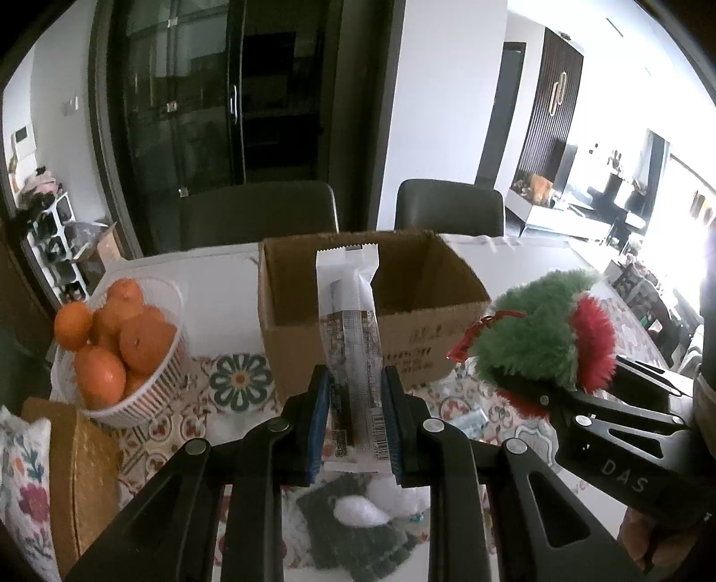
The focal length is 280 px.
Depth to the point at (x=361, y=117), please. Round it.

Roughly 126 centimeters from the viewpoint.

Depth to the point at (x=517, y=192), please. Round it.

Roughly 226 centimeters from the viewpoint.

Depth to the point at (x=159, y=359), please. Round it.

Roughly 26 centimeters from the viewpoint.

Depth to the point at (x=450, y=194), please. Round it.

Roughly 69 centimeters from the viewpoint.

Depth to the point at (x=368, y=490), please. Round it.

Roughly 22 centimeters from the viewpoint.

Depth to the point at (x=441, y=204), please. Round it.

Roughly 68 centimeters from the viewpoint.

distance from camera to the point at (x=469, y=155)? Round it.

Roughly 133 centimeters.

